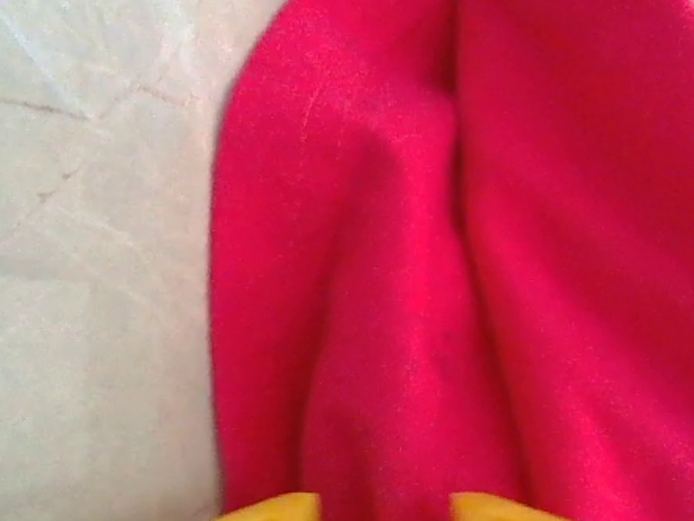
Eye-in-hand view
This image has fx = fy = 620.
(1) Give me the depth of the spot at <592, 233>. (in mm) Reply in plain English.
Solution: 113mm or so.
(2) What's the length of the vector from the spot at <592, 233> to the spot at <24, 345> (mm)? Reply in plain English.
Solution: Close to 94mm.
(3) How far off is the spot at <247, 27> from the spot at <114, 370> (mm)? Reply in plain English.
Solution: It's about 65mm.
(4) Give me the depth of the spot at <375, 120>. (in mm) Reply in plain English.
Solution: Somewhere near 111mm.
(5) Distance of the spot at <441, 8> from the lens (mm)? Reply in plain English.
Solution: The spot at <441, 8> sits about 131mm away.
